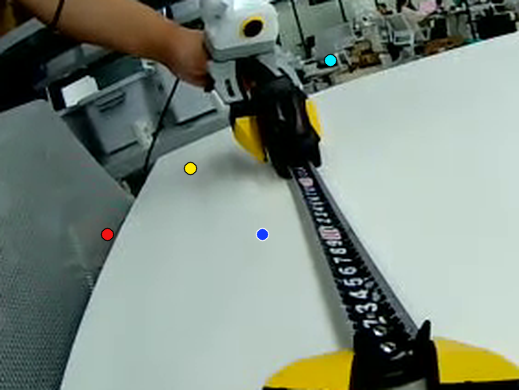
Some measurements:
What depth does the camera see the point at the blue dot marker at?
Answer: Depth: 26.6 cm.
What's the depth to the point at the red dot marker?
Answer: Close to 42.5 cm.
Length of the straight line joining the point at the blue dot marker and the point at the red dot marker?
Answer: ~24.1 cm
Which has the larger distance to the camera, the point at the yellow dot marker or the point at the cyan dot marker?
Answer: The point at the cyan dot marker is deeper.
